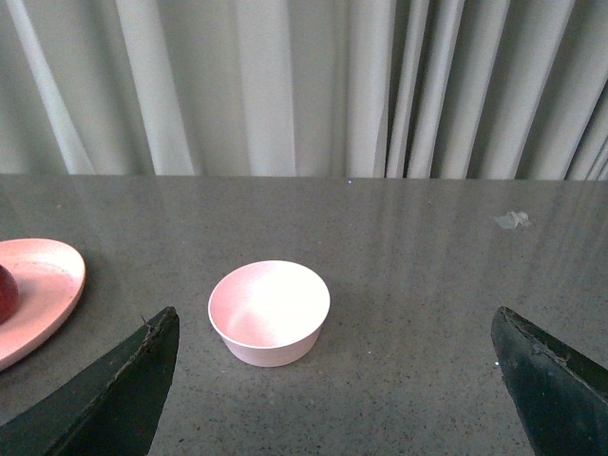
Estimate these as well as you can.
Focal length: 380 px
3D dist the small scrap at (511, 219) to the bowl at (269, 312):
407 millimetres
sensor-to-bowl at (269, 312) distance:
419 millimetres
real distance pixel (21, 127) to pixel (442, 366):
800 millimetres
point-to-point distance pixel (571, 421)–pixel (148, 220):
580 millimetres
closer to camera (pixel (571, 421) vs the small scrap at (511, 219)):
pixel (571, 421)
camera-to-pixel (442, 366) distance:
361 millimetres
